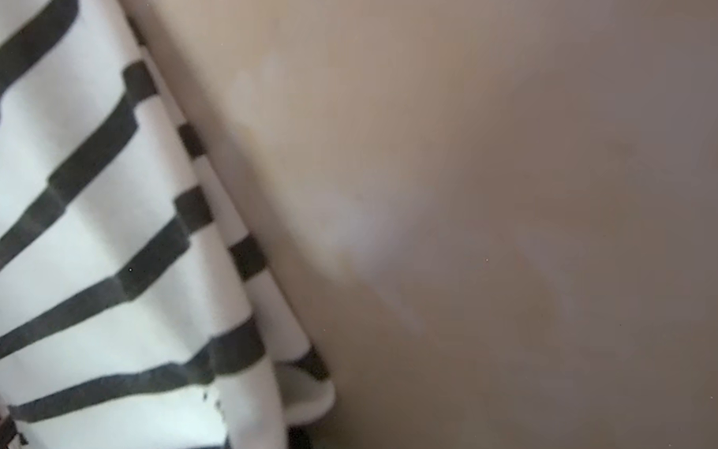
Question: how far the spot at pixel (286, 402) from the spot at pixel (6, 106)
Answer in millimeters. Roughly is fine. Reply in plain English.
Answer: 62 mm or so.

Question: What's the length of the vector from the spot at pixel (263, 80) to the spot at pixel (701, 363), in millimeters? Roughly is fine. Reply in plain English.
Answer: 48 mm or so.

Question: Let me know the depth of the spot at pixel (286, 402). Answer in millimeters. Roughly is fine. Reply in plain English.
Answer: I'd say 87 mm.

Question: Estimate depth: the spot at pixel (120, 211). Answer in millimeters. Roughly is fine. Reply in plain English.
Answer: 78 mm.

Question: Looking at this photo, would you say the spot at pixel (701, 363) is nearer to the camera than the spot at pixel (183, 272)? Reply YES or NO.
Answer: YES

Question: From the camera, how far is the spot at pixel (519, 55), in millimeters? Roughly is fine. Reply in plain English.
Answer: The spot at pixel (519, 55) sits about 45 mm away.

